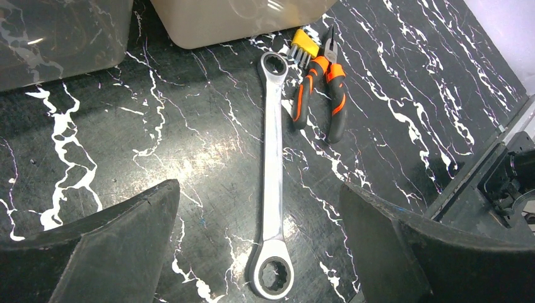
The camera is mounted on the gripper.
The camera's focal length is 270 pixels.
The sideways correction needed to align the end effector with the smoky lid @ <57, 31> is 0.12 metres left.
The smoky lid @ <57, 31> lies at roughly 0.16 metres from the camera.
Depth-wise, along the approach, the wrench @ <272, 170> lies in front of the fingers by 0.07 metres.
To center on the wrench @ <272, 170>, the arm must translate right.
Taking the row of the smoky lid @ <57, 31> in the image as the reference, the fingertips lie below it.
